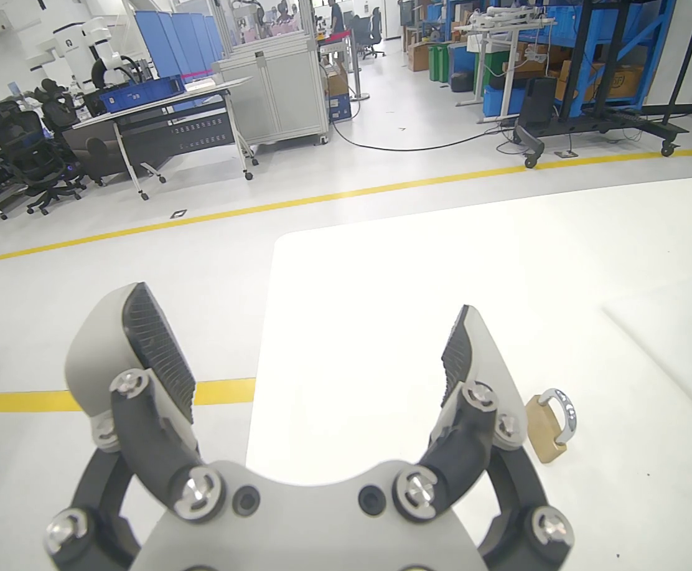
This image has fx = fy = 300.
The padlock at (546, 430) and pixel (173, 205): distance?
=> Approx. 2.92 m
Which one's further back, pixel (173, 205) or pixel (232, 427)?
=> Pixel (173, 205)
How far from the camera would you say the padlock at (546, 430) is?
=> Approx. 0.24 m
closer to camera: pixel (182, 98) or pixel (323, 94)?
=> Pixel (182, 98)
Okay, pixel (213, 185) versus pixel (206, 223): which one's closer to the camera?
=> Pixel (206, 223)
